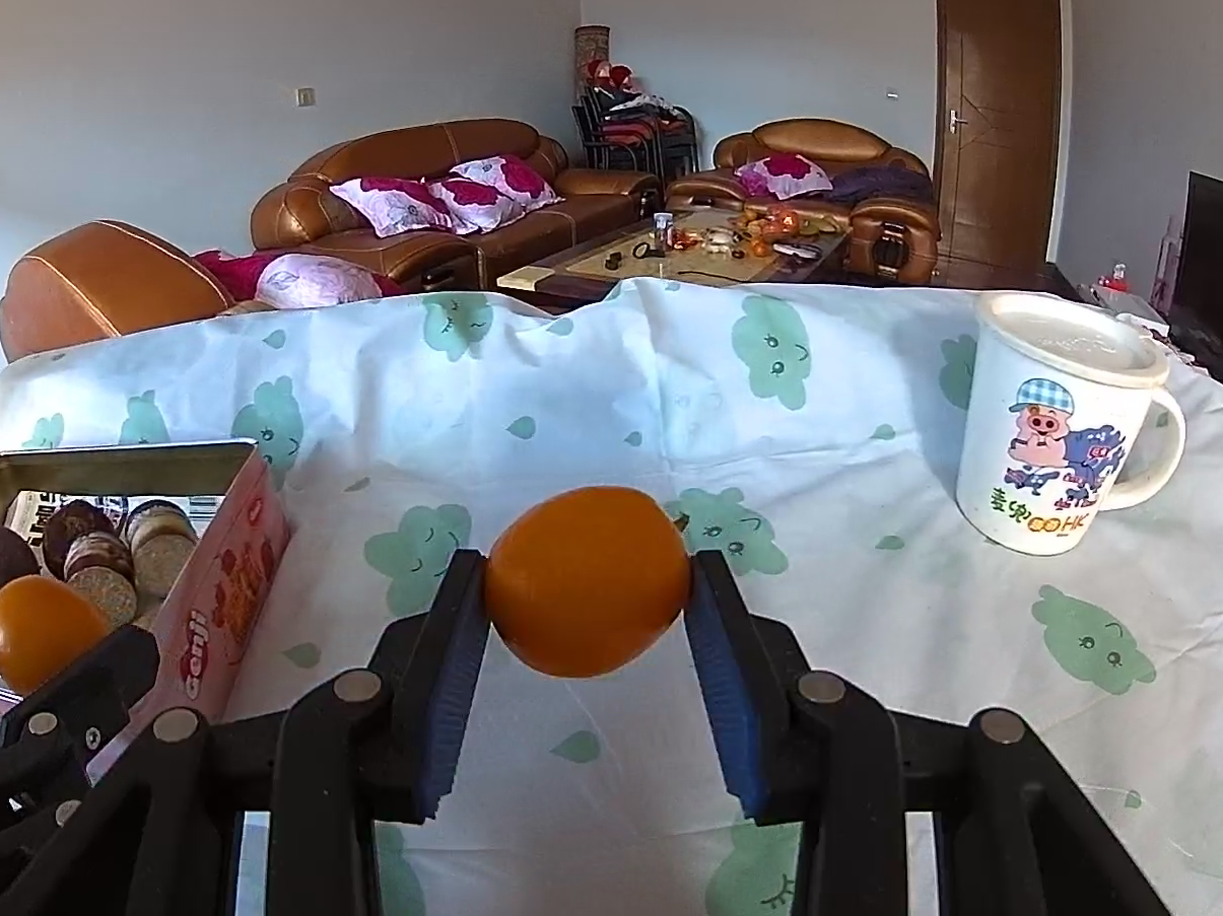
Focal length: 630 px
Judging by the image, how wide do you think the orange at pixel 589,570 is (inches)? 1.5
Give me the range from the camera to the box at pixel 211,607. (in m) 0.182
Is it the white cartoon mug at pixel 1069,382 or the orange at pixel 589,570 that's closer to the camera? orange
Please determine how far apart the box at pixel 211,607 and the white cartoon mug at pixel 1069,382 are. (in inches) 12.7
